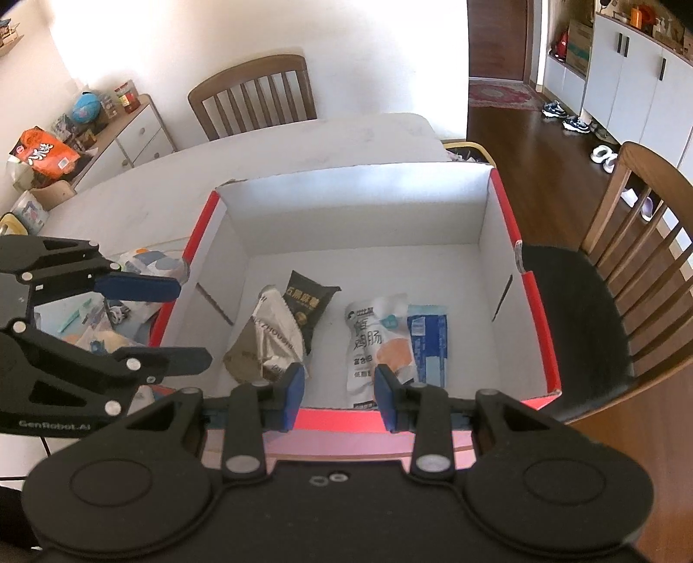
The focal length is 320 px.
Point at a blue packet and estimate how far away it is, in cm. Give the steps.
Location: (427, 321)
Endpoints: (412, 346), (447, 345)
Size in pixels = √((447 - 412)² + (346 - 345)²) = 35 px
True size ≈ 3.1 cm
Distance = focal length · true size / size in pixels = 320 · 3.1 / 35 = 28.3 cm
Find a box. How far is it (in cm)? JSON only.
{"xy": [429, 231], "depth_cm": 33.1}
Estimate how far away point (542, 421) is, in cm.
6.5
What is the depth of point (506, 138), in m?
1.70
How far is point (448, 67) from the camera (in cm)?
94.7
